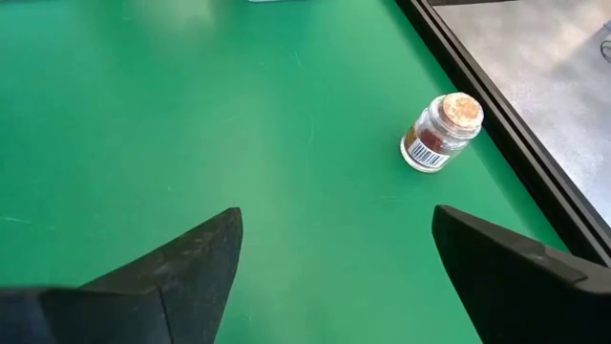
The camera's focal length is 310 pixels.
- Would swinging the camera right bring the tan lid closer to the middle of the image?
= yes
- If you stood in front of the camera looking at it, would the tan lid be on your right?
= no
